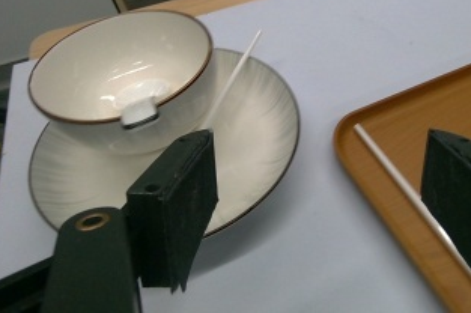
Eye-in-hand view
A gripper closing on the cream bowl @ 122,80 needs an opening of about 10.9 cm.
